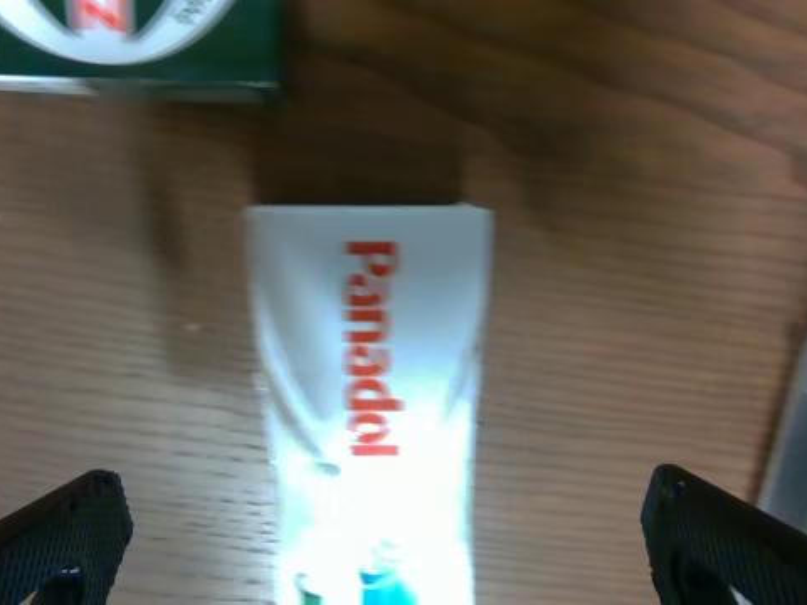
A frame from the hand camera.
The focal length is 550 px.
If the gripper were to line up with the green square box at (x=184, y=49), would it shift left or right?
left
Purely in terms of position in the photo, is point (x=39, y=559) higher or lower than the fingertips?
lower
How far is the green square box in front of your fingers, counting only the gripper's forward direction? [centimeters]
4.3
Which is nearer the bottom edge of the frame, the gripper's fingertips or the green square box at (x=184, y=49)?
the gripper's fingertips
